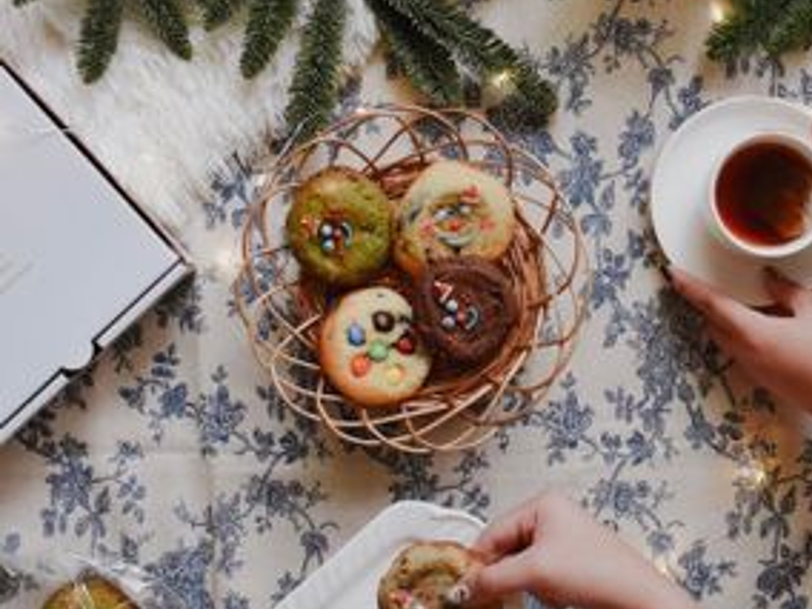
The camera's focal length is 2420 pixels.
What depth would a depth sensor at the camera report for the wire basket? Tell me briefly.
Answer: Around 1.73 metres.
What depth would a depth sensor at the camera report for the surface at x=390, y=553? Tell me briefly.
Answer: Around 1.72 metres.
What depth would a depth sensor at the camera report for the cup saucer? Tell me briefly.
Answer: Around 1.76 metres.
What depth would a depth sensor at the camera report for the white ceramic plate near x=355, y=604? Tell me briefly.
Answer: Around 1.73 metres.
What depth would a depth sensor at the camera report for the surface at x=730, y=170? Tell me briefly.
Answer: Around 1.72 metres.
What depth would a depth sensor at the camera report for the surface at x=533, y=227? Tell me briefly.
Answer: Around 1.76 metres.
